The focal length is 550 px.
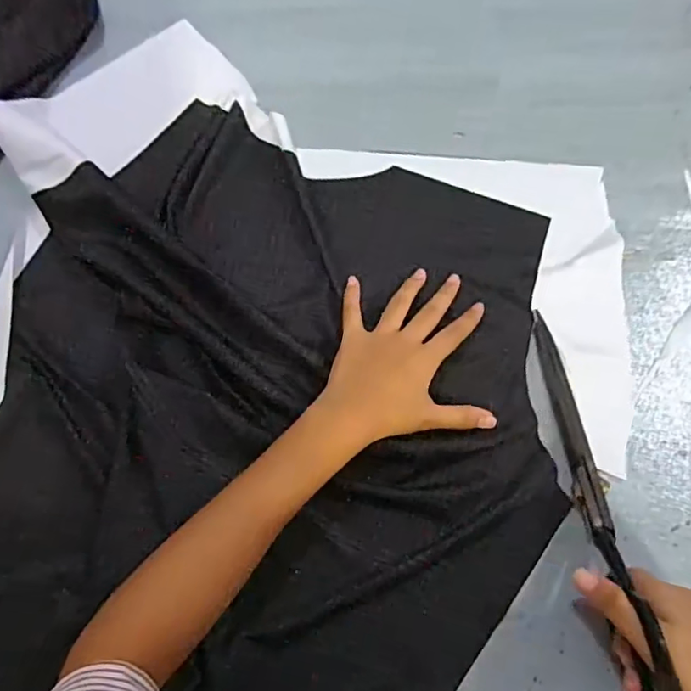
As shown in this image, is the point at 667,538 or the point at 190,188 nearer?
the point at 667,538

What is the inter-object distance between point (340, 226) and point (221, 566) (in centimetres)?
29.8

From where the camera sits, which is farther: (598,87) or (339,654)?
(598,87)

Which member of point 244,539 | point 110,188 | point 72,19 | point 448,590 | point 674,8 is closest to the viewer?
point 244,539

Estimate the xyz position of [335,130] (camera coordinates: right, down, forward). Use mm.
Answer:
(-11, -185, 525)

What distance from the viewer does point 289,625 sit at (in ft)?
1.172

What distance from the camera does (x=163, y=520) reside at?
14.93 inches

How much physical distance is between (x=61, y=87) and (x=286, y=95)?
0.656 feet

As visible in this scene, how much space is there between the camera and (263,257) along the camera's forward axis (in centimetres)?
46.9

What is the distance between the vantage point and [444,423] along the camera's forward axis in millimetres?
414

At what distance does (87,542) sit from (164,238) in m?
0.247

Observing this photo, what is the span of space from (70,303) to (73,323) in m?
0.017

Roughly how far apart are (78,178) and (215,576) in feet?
1.123

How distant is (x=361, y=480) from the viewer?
0.395 m

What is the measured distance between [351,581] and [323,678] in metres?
0.068

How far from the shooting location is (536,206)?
1.695ft

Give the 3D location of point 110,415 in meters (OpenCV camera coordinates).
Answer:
(-0.178, 0.055, 0.401)

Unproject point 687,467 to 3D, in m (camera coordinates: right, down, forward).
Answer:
(0.264, 0.098, 0.432)

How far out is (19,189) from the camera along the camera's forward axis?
0.477m

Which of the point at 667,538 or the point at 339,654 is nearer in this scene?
the point at 339,654

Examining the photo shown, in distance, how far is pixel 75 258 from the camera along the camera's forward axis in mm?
447

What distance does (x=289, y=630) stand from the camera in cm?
35.6

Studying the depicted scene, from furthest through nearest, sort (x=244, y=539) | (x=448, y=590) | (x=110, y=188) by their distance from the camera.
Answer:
1. (x=110, y=188)
2. (x=448, y=590)
3. (x=244, y=539)
